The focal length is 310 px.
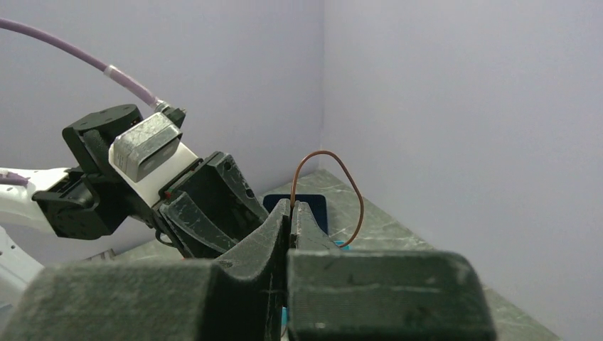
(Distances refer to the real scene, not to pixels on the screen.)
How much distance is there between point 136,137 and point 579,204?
0.67 m

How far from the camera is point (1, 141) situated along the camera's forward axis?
1.913 ft

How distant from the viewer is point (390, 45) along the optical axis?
0.74 m

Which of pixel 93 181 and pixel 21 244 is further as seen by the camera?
pixel 21 244

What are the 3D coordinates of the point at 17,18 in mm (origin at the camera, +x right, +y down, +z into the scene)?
(-499, -259, 528)

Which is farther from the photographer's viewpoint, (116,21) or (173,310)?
(116,21)

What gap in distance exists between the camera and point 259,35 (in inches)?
31.49

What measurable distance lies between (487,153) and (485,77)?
0.504ft

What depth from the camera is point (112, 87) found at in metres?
0.65

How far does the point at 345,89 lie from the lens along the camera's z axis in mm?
917

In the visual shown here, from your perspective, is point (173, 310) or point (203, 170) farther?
point (203, 170)

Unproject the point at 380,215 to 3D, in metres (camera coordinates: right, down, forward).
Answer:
(0.220, 0.139, 0.922)

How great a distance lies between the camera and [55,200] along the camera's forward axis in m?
0.30

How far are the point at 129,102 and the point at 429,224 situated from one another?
2.595 feet

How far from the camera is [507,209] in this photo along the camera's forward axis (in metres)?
0.63

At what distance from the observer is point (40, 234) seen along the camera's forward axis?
2.302 feet

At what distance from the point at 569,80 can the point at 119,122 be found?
62.1cm

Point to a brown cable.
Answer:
[361,202]
